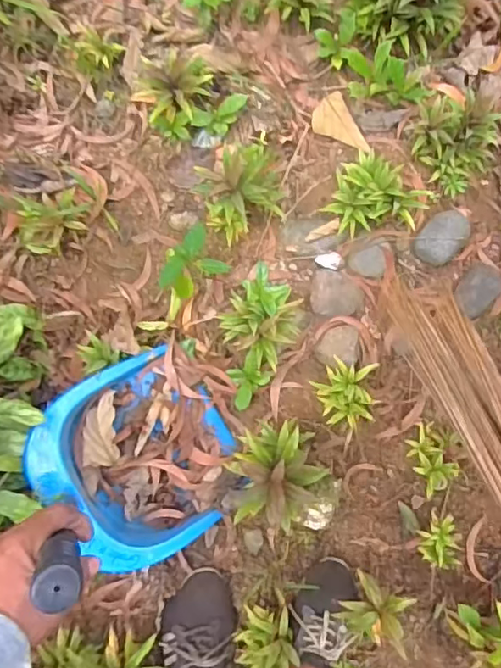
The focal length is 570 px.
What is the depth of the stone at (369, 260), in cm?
108.6
